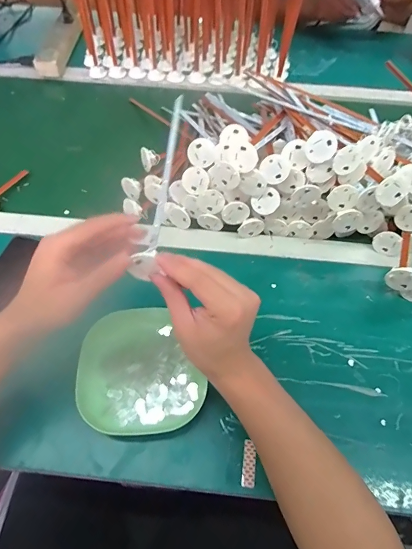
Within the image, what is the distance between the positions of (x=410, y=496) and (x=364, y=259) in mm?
295

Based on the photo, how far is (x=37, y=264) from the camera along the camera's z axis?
31.8 centimetres

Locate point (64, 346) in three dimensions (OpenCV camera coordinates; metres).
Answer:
(-0.162, 0.083, 0.420)

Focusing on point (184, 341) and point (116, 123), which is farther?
point (116, 123)

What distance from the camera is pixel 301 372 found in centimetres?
44.1

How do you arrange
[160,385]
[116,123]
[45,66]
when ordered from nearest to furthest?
[160,385] < [116,123] < [45,66]

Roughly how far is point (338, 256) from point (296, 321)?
13.1 cm

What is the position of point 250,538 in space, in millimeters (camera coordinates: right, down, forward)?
(67, 394, 548)

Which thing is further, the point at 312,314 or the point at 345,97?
the point at 345,97

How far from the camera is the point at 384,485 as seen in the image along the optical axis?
0.370 meters

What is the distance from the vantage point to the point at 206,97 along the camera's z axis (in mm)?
744

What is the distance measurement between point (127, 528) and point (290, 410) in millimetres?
466

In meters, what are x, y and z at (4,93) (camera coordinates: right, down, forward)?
(-0.414, -0.371, 0.754)

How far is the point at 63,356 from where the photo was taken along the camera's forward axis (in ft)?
1.372

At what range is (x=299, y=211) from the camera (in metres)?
0.530

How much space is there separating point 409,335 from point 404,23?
31.76 inches

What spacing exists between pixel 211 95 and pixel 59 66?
32.8cm

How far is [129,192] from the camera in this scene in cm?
58.8

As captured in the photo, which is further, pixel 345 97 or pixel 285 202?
pixel 345 97

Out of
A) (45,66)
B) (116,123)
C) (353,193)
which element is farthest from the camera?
(45,66)

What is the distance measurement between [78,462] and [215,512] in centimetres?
32.0

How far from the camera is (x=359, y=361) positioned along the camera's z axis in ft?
1.464

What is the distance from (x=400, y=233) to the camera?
0.526 meters
